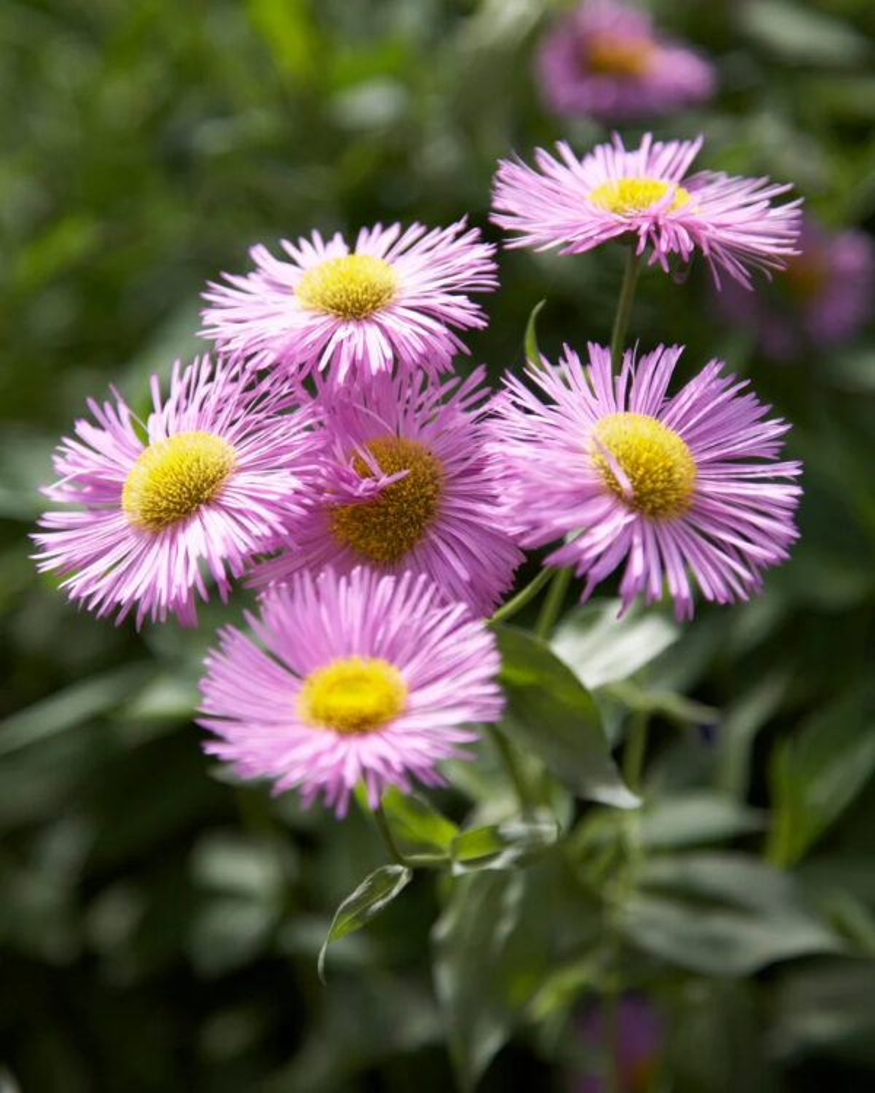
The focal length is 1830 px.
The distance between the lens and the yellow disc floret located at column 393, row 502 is 218 mm.
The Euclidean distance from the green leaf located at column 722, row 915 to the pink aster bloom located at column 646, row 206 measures 126 mm.
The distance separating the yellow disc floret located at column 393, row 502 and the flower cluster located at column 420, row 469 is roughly 5 mm.
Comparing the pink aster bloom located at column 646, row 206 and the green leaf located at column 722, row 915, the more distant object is the green leaf.
